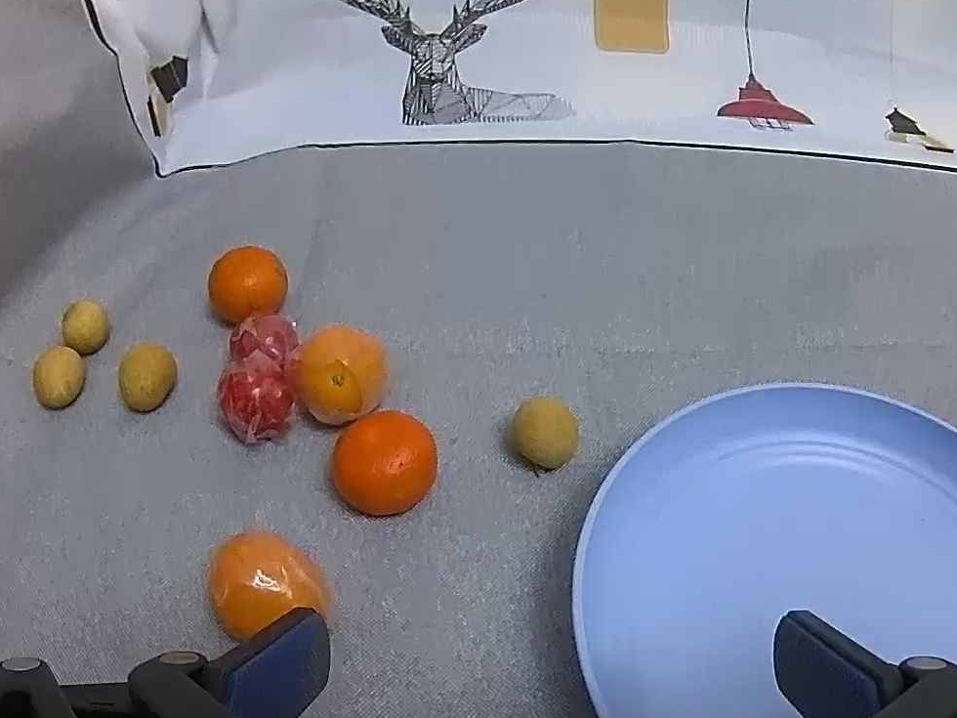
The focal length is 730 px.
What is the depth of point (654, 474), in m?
0.263
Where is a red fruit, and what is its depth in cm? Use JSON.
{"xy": [254, 387], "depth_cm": 27.1}
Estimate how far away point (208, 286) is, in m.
0.319
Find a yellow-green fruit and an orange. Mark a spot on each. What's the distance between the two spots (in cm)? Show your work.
Yellow-green fruit: at (541, 427), depth ~ 27.8 cm
Orange: at (384, 457), depth ~ 25.5 cm
Gap in the image plane ~ 5.7 cm
Depth gap = 27.8 - 25.5 = 2.3 cm
Distance = sqrt(gap in the image plane**2 + depth gap**2) = sqrt(5.7**2 + 2.3**2) = 6.1 cm
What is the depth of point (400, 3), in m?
0.492
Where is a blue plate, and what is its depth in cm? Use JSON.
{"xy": [851, 506], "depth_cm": 27.2}
